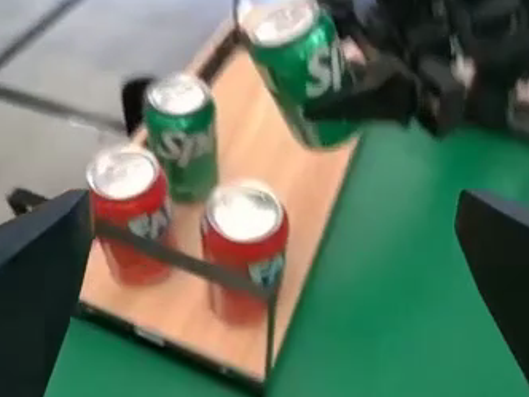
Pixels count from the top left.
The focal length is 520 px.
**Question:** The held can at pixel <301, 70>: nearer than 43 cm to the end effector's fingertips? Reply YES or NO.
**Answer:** YES

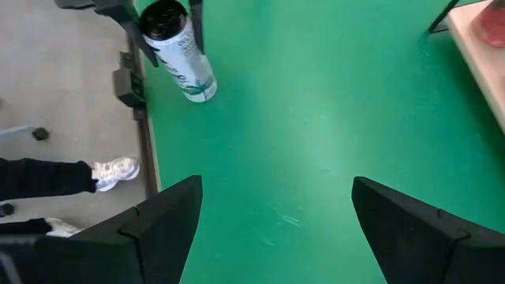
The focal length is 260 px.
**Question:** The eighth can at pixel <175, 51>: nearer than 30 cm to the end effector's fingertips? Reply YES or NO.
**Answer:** YES

